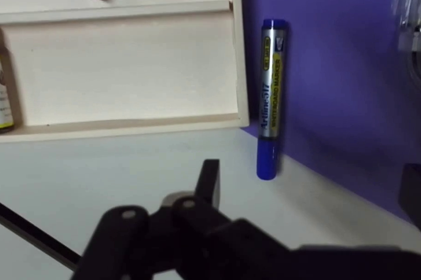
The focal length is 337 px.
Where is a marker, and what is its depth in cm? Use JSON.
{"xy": [271, 97], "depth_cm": 26.7}
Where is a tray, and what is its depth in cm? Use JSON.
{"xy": [128, 72], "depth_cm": 26.9}
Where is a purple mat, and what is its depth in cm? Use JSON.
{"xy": [339, 84], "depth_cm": 27.7}
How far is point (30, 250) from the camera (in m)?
0.32
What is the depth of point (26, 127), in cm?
28.2
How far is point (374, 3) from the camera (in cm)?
25.8
